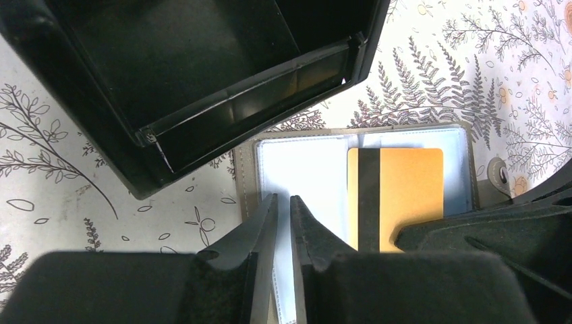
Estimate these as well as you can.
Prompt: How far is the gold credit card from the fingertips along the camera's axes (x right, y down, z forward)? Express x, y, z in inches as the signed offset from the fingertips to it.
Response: (2.5, -0.5, 0.8)

